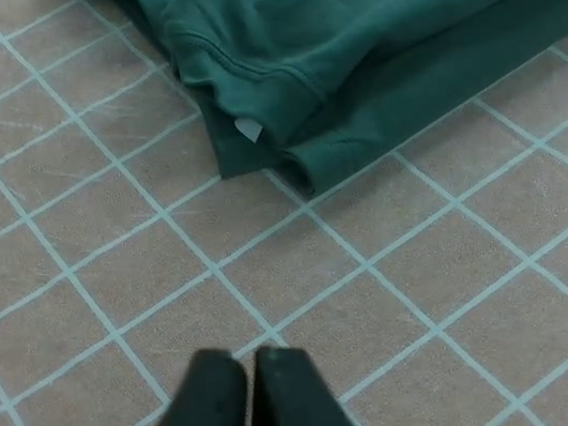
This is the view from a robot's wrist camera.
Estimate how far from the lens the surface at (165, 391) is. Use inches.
14.1
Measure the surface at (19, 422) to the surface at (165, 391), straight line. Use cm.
5.5
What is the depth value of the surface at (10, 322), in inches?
15.2
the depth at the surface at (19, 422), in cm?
35.6
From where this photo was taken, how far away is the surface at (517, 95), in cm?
43.4
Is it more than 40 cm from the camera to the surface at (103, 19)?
Yes.
